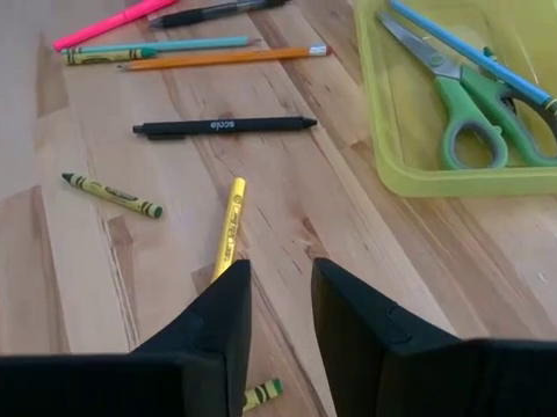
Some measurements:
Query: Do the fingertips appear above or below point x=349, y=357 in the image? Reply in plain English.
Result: The fingertips appear above point x=349, y=357 in the image.
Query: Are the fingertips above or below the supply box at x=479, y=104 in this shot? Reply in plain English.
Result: In the shot, the fingertips are below the supply box at x=479, y=104.
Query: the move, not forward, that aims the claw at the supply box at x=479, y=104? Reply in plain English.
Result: 15.9 cm to the right and 3.3 cm up, then it's aligned.
